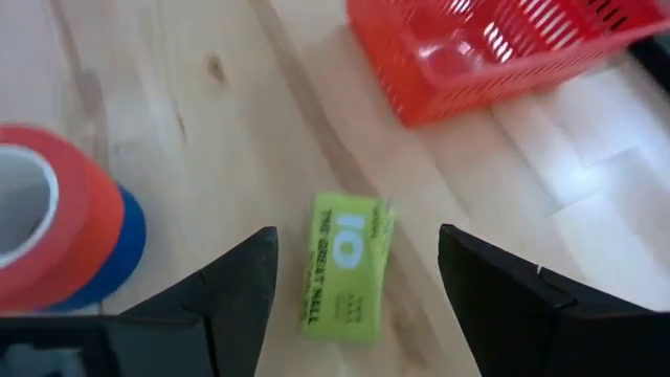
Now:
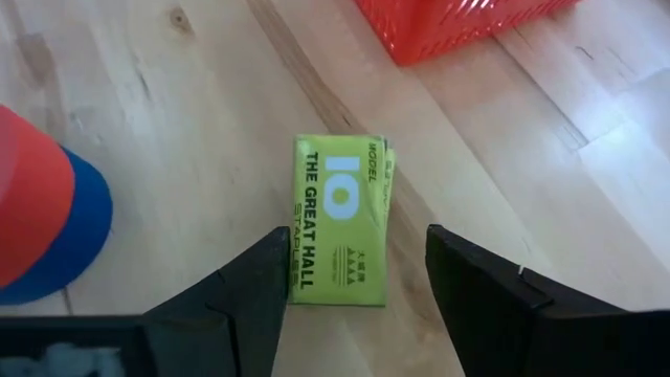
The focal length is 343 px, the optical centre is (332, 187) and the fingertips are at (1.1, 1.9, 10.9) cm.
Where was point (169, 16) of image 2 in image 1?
[207, 63]
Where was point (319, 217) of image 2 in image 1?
[328, 264]
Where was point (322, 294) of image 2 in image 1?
[325, 330]
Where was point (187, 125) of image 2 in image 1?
[217, 165]
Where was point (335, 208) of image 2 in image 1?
[341, 258]
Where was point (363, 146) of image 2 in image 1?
[369, 208]
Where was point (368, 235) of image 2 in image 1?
[367, 283]
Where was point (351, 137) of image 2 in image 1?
[359, 198]
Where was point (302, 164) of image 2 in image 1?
[317, 219]
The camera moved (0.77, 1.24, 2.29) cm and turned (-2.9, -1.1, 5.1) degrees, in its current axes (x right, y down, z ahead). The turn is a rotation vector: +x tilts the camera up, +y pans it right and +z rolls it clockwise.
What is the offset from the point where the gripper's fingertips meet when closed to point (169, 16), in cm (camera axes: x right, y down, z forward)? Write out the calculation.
Same point in image 1: (207, 63)
Lens distortion: small
Without the rotation = (207, 63) rotated by (2.9, 1.1, -5.1) degrees = (201, 56)
Parallax in y = 56 - 16 = 40 px
Pixels from centre = 56 - 187 = -131 px
Depth = (focal length * move down - pixels from centre * move ahead) / parallax = (343 * 1.24 - (-131) * 2.29) / 40 = (425.32 - (-299.99)) / 40 = 725.31 / 40 = 18.1 cm
Right of the camera: about -8.8 cm
Down from the camera: about -9.2 cm
From the fingertips = (right, down, depth) - fingertips = (-8.8, -9.2, 18.1) - (1.1, 1.9, 10.9) = (-9.9, -11.1, 7.2) cm
Is that point where the fingertips would close? no
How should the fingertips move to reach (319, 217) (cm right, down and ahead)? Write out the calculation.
Same point in image 1: (328, 264)
Lens distortion: small
Without the rotation = (328, 264) rotated by (2.9, 1.1, -5.1) degrees = (341, 246)
Parallax in y = 246 - 217 = 29 px
Pixels from centre = 246 - 187 = 59 px
Depth = (focal length * move down - pixels from centre * move ahead) / parallax = (343 * 1.24 - 59 * 2.29) / 29 = (425.32 - 135.11) / 29 = 290.21 / 29 = 10.0 cm
Right of the camera = (x - centre x) * depth / focal length = (319 - 332) * 10.0 / 343 = -0.4 cm
Down from the camera = (y - centre y) * depth / focal length = (217 - 187) * 10.0 / 343 = 0.9 cm
From the fingertips = (right, down, depth) - fingertips = (-0.4, 0.9, 10.0) - (1.1, 1.9, 10.9) = (-1.5, -1.0, -0.9) cm
Is that point where the fingertips would close? maybe
